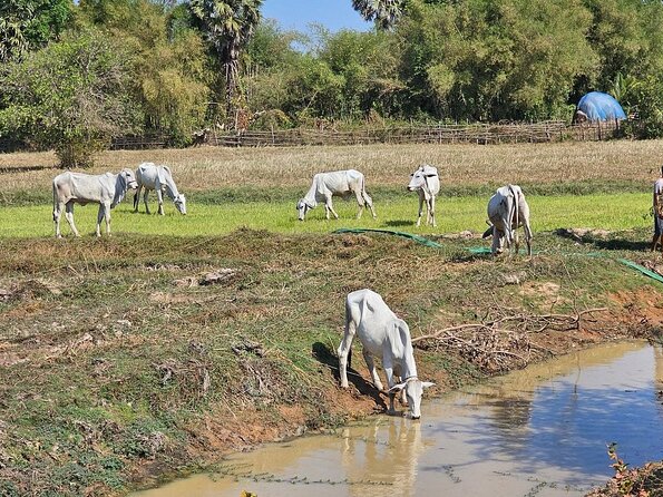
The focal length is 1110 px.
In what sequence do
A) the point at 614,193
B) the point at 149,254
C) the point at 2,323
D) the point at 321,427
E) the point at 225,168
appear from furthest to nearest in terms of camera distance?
the point at 225,168 → the point at 614,193 → the point at 149,254 → the point at 2,323 → the point at 321,427

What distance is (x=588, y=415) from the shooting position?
12.7 meters

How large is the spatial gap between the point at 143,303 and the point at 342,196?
517 inches

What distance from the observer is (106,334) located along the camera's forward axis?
13394mm

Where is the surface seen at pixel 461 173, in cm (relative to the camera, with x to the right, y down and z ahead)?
(441, -255, 3751)

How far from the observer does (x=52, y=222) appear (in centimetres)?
2740

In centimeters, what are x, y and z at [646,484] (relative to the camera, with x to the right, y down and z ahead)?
(257, 192, 904)

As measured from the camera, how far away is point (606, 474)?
10.5 meters

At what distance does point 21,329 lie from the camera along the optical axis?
14.1 meters

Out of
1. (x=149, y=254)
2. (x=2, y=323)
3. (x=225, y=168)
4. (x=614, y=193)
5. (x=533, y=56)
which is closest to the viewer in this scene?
(x=2, y=323)

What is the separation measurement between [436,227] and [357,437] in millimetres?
12968

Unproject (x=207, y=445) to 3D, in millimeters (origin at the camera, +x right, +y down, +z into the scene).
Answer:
(-1229, 1955, 11028)

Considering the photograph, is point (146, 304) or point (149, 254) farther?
point (149, 254)

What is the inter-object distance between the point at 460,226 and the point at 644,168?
14.2 m

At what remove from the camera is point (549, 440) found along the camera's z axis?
11702mm

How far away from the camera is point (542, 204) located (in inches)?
1156

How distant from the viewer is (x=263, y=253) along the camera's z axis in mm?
20333

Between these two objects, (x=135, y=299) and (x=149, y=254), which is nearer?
(x=135, y=299)

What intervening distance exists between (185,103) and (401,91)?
15.7m

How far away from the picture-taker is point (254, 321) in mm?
14129

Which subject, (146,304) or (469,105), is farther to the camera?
(469,105)

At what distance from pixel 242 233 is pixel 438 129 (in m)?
36.7

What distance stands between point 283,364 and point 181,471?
237cm
